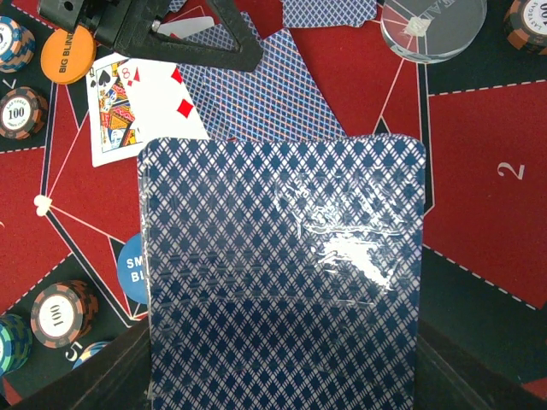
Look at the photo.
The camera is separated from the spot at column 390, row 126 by 20.7cm.
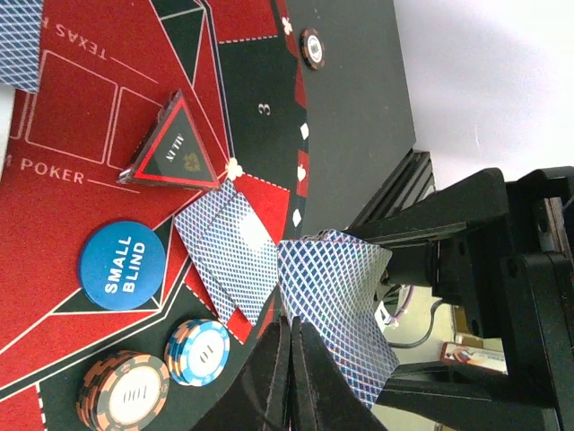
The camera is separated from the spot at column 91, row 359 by 17.9cm.
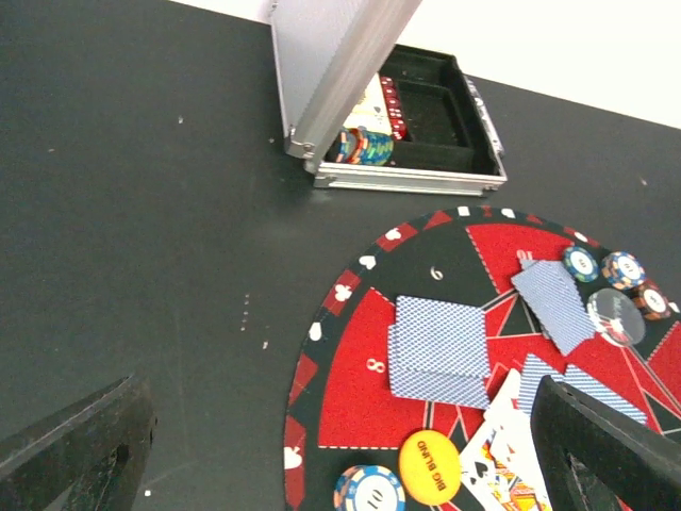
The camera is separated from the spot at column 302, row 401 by 29.6cm.
